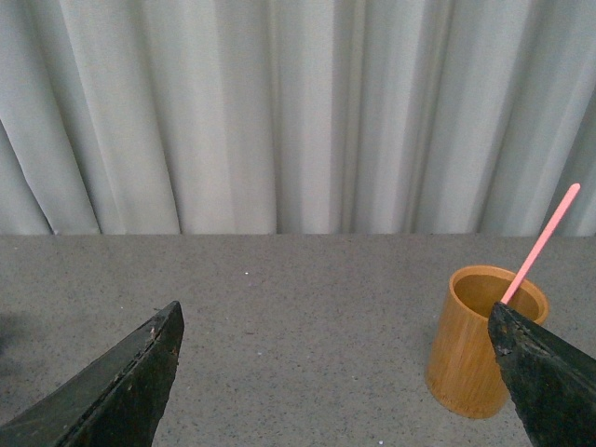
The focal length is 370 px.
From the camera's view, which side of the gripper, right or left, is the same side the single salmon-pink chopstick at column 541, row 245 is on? right
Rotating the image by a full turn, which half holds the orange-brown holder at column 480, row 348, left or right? right
